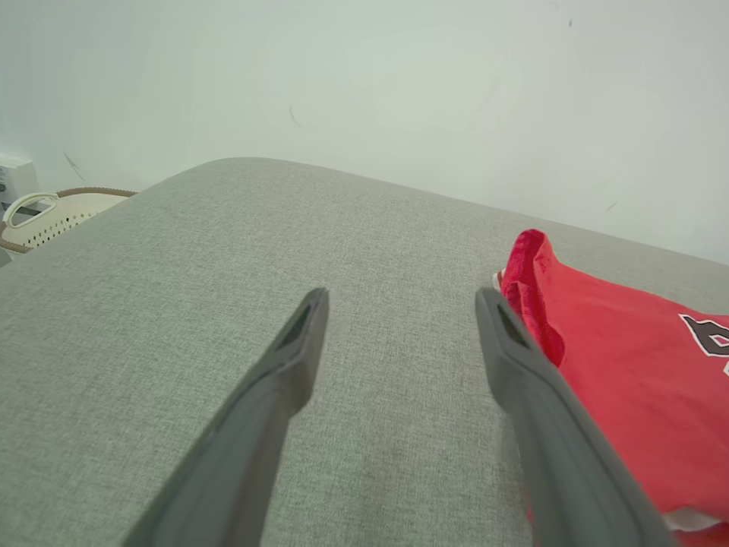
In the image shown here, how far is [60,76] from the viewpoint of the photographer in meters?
0.65

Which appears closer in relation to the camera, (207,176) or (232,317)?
(232,317)

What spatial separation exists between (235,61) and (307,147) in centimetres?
16.8

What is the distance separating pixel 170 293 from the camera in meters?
0.25

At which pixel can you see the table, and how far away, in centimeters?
(215, 250), 28.8 centimeters

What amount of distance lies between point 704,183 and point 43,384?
82.4 centimetres

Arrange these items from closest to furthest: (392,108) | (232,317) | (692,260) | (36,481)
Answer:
(36,481) → (232,317) → (692,260) → (392,108)

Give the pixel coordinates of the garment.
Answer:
(655, 387)

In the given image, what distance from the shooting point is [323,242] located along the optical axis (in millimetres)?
310

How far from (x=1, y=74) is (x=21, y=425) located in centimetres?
82.0

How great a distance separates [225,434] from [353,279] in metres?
0.21

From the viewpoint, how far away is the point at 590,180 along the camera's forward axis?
57.9cm

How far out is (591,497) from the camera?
54mm

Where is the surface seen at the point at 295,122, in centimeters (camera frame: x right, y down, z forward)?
(-11.7, -25.2, 62.0)

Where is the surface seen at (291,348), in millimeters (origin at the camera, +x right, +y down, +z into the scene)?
(-16, 16, 84)

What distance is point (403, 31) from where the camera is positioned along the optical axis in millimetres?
523

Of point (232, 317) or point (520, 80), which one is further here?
point (520, 80)

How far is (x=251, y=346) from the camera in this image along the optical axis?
0.22 metres

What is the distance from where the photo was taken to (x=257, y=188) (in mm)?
395
